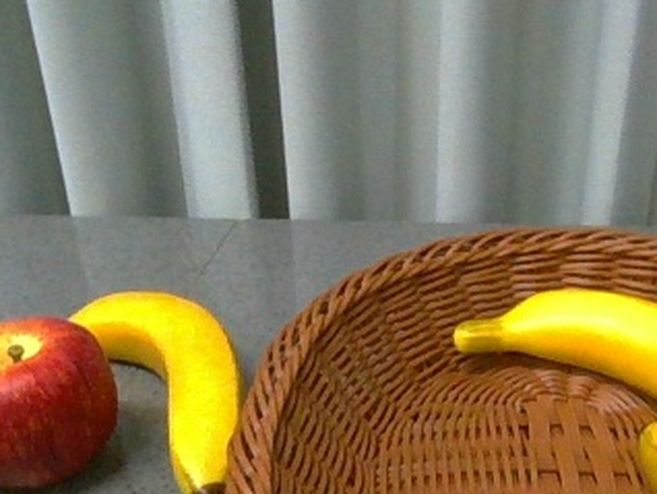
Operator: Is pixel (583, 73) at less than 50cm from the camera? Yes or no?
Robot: no
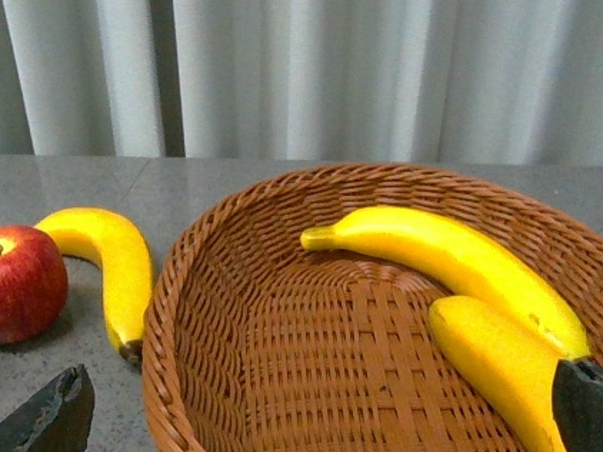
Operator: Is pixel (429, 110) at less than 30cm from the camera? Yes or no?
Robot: no
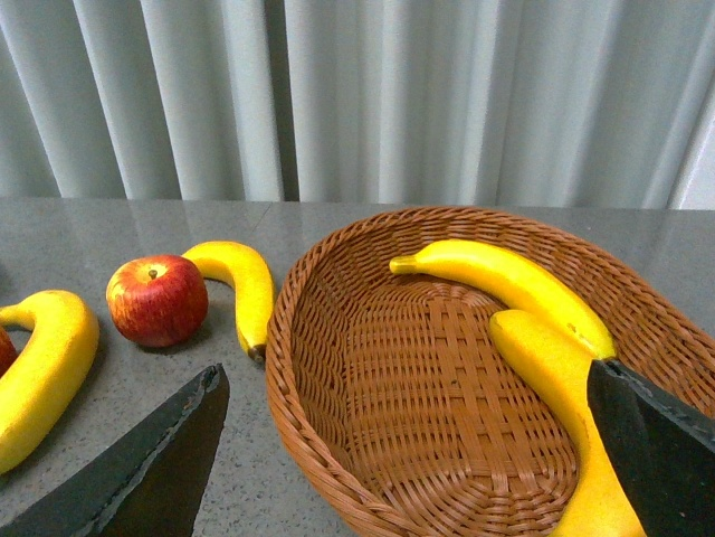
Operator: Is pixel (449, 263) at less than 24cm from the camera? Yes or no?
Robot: no
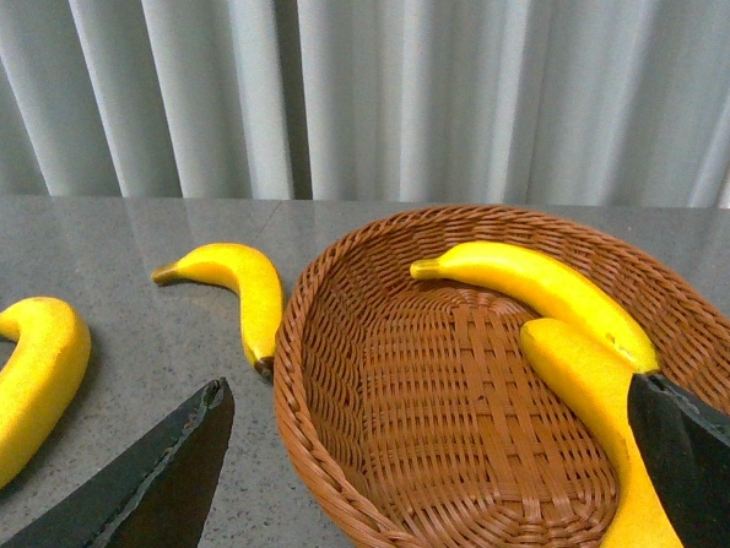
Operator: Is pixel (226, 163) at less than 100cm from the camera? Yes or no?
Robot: yes
